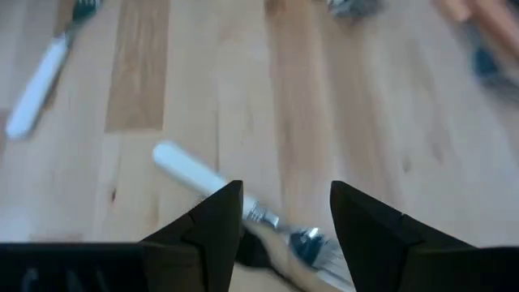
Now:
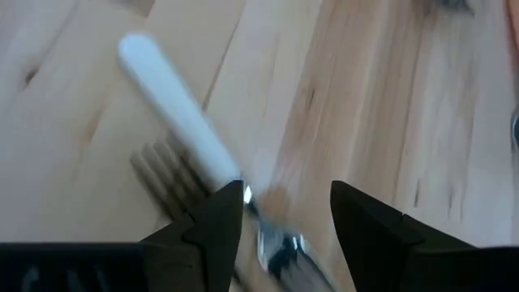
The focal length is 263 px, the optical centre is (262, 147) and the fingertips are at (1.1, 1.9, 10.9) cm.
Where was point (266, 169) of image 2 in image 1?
[275, 194]
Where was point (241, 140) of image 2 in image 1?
[250, 181]
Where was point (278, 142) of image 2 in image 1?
[276, 171]
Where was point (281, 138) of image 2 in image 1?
[278, 168]
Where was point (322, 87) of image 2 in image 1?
[294, 119]
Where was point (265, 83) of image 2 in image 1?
[252, 135]
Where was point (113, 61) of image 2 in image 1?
[153, 165]
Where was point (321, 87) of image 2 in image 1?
[294, 119]
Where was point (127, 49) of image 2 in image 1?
[158, 154]
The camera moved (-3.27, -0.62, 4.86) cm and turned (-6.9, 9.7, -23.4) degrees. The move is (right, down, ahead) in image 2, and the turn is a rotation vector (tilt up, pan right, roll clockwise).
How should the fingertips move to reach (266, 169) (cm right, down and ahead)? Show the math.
Same point in image 1: (275, 194)
Lens distortion: small
Without the rotation = (275, 194) rotated by (6.9, -9.7, 23.4) degrees = (218, 155)
Shift in x = 218 - 266 = -48 px
Pixels from centre = 218 - 262 = -44 px
Depth = (focal length * move right - pixels from centre * move ahead) / shift = (263 * (-3.27) - (-44) * 4.86) / (-48) = (-860.01 - (-213.84)) / (-48) = -646.17 / (-48) = 13.5 cm
Right of the camera = (x - centre x) * depth / focal length = (266 - 262) * 13.5 / 263 = 0.2 cm
Down from the camera = (y - centre y) * depth / focal length = (169 - 147) * 13.5 / 263 = 1.1 cm
Offset = (right, down, depth) - fingertips = (0.2, 1.1, 13.5) - (1.1, 1.9, 10.9) = (-0.9, -0.8, 2.6) cm
Between the fingers? no
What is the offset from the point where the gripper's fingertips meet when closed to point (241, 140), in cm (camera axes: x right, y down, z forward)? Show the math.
Same point in image 1: (250, 181)
Lens distortion: small
Without the rotation = (250, 181) rotated by (6.9, -9.7, 23.4) degrees = (200, 134)
Shift in x = 200 - 241 = -41 px
Pixels from centre = 200 - 262 = -62 px
Depth = (focal length * move right - pixels from centre * move ahead) / shift = (263 * (-3.27) - (-62) * 4.86) / (-41) = (-860.01 - (-301.32)) / (-41) = -558.69 / (-41) = 13.6 cm
Right of the camera = (x - centre x) * depth / focal length = (241 - 262) * 13.6 / 263 = -1.1 cm
Down from the camera = (y - centre y) * depth / focal length = (140 - 147) * 13.6 / 263 = -0.4 cm
Offset = (right, down, depth) - fingertips = (-1.1, -0.4, 13.6) - (1.1, 1.9, 10.9) = (-2.2, -2.3, 2.7) cm
Between the fingers? no
